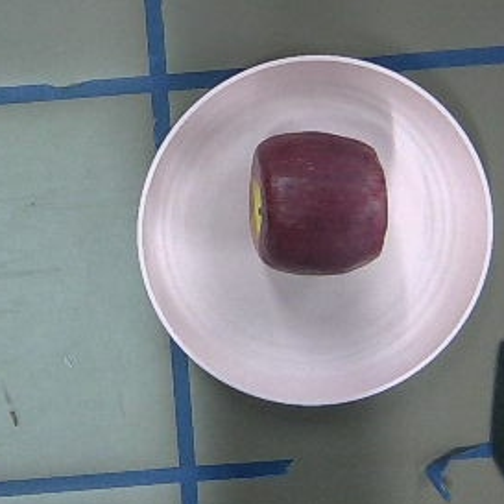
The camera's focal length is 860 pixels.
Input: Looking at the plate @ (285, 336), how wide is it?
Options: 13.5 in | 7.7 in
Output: 7.7 in
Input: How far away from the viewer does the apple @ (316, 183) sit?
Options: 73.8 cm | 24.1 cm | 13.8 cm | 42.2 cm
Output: 42.2 cm
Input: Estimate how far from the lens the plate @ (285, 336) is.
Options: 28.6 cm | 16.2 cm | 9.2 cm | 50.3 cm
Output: 50.3 cm
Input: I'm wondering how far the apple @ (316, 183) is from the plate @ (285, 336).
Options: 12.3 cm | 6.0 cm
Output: 12.3 cm
